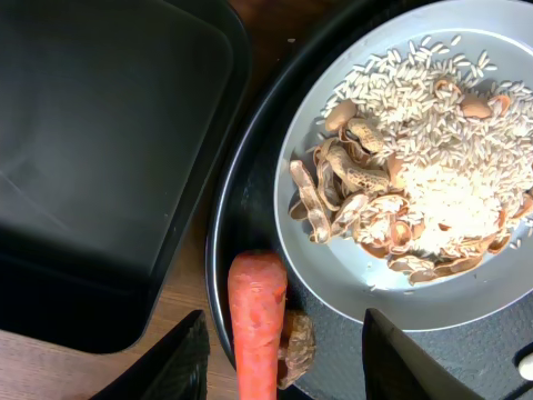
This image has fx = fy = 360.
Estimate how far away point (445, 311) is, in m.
0.232
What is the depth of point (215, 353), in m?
0.252
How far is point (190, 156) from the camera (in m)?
0.198
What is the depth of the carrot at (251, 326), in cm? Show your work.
Real size ~ 2.7 cm
Edge pixels: (232, 326), (281, 326)
Size in the image = 281 - 232 = 49 px
Depth = focal length * real size / size in the image = 360 * 2.7 / 49 = 19.8 cm
